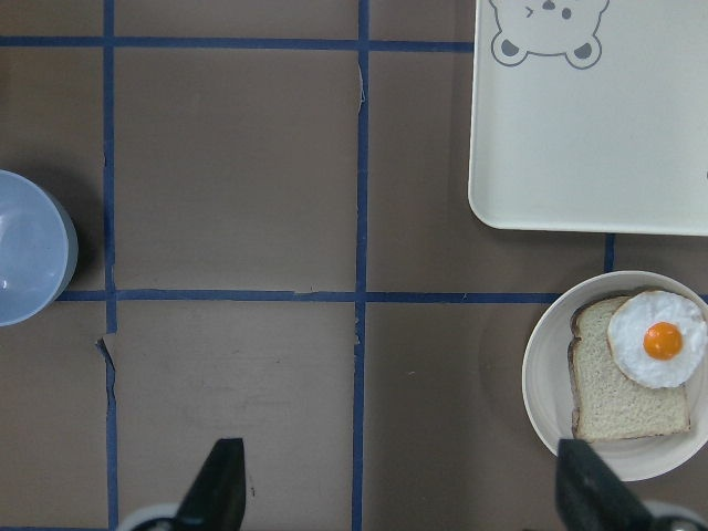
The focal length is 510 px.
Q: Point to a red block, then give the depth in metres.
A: I'd need a view that shows the red block, and this one doesn't.
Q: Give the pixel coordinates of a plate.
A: column 542, row 377
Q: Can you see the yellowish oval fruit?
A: No.
